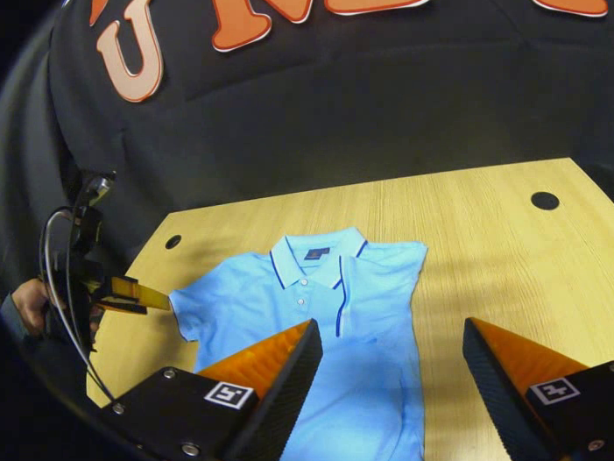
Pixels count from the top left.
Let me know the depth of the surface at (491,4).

roughly 7.5 inches

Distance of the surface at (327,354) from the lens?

roughly 12.1 inches

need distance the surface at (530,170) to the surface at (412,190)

roughly 9.7 inches

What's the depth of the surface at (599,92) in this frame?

roughly 8.3 inches

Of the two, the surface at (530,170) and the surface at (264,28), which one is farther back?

the surface at (530,170)

